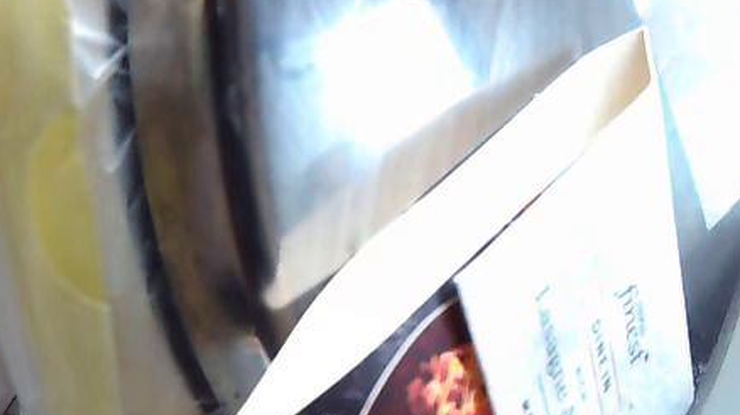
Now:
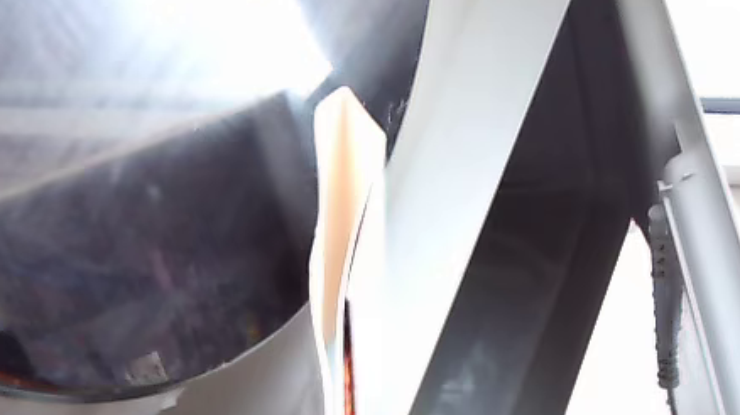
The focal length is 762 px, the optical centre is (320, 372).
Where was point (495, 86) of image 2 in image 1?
out of view
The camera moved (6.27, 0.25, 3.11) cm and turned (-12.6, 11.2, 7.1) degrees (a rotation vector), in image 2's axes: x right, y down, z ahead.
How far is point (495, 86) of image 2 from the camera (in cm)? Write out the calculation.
Same point in image 1: out of view, so can't triangulate
Estimated depth ≈ 36.4 cm
